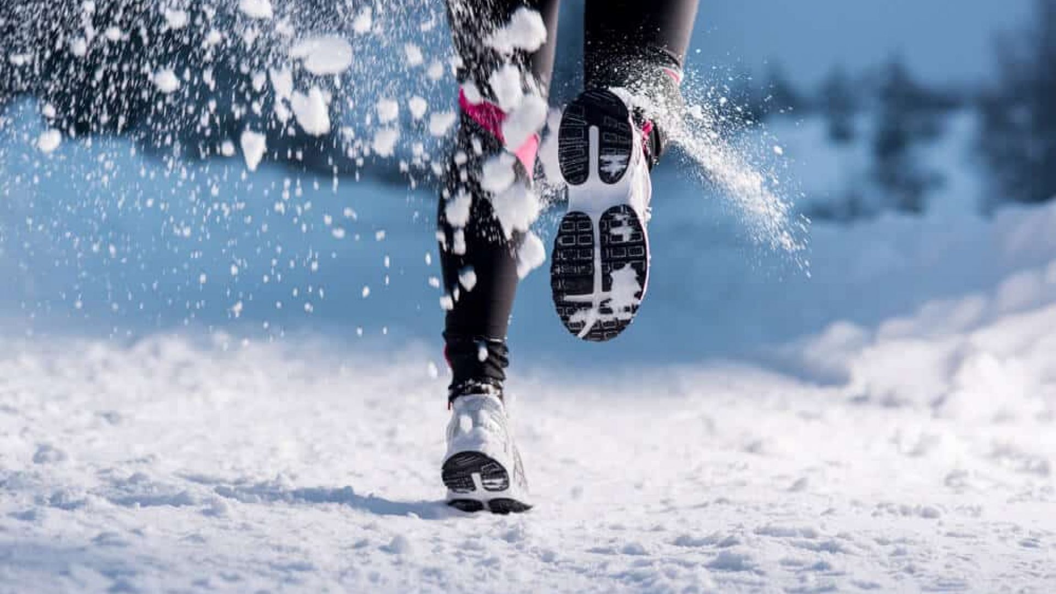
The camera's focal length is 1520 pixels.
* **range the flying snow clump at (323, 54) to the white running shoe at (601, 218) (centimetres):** 39
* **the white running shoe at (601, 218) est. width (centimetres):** 8
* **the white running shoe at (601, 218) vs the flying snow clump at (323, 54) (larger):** white running shoe
